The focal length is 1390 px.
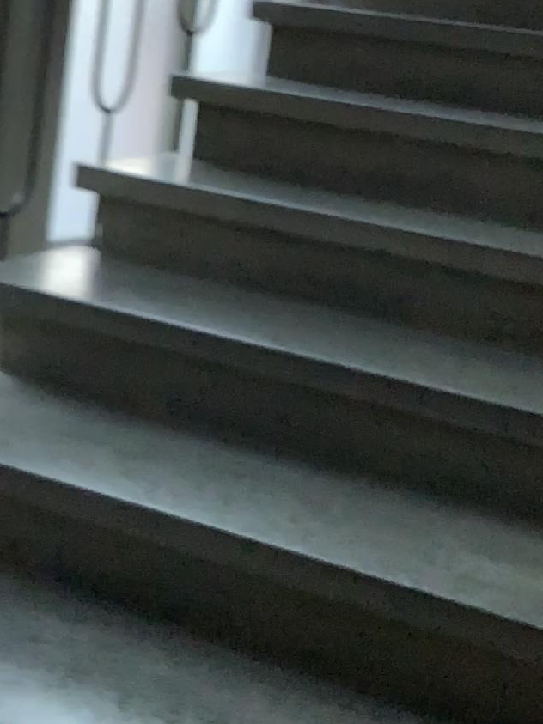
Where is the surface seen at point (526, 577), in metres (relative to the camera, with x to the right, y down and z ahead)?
(0.31, 0.26, 1.72)

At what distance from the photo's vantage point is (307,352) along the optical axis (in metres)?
1.98

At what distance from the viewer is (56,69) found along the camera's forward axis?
105 inches

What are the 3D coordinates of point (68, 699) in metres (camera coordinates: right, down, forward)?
(-0.23, 0.38, 1.58)

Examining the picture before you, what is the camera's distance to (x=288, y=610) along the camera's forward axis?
173cm

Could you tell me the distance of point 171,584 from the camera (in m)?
1.81

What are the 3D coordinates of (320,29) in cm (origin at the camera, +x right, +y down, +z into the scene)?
(11, -73, 301)

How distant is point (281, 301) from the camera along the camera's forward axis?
7.60 ft

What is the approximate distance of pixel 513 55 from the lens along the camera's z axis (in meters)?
2.83

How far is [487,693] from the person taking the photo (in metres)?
1.67

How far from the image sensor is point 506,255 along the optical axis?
2188 mm

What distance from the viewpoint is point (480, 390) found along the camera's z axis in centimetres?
194
